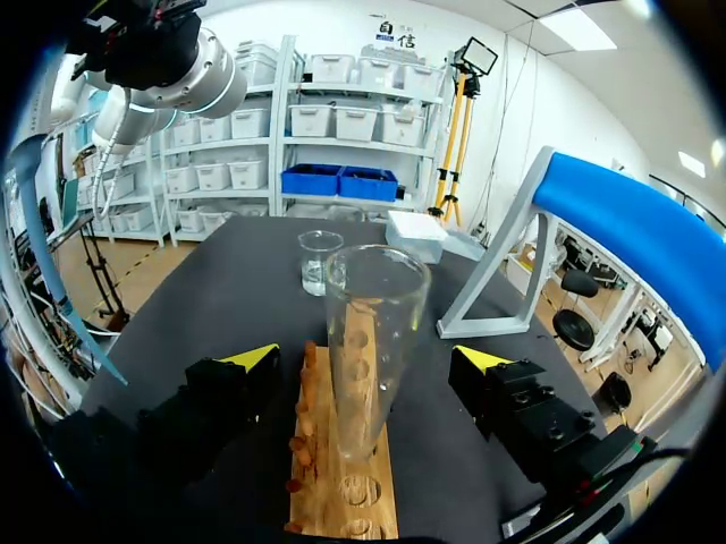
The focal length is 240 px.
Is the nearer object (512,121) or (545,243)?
(545,243)

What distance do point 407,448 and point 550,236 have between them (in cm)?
29.1

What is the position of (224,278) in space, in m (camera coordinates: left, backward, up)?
(0.251, -0.363, -0.023)

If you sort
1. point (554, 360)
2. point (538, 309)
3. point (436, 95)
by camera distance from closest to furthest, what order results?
1. point (554, 360)
2. point (436, 95)
3. point (538, 309)

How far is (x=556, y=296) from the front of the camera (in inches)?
72.03

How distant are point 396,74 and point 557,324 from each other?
75.97 inches

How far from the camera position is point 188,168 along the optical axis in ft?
4.85

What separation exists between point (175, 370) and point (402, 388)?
0.27 meters

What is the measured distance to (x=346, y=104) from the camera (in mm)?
1700

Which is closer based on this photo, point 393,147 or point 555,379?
point 555,379

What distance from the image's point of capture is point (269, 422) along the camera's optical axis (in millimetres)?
180

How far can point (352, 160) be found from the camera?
206.6 centimetres

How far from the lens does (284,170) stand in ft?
5.51

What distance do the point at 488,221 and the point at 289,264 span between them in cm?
257.6

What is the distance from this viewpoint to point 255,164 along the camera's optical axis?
1562 millimetres

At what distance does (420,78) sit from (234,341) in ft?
5.99

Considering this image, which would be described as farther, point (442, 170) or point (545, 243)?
point (442, 170)

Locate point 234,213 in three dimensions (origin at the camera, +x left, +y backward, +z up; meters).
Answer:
(1.131, -1.768, 0.437)

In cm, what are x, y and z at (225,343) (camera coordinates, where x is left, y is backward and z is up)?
(18.0, -25.1, -9.9)

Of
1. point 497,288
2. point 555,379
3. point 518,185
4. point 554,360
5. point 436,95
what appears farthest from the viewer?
point 518,185

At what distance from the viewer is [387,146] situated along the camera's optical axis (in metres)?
1.51

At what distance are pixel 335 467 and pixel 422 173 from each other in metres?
2.21

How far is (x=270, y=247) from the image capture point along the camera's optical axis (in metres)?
0.47
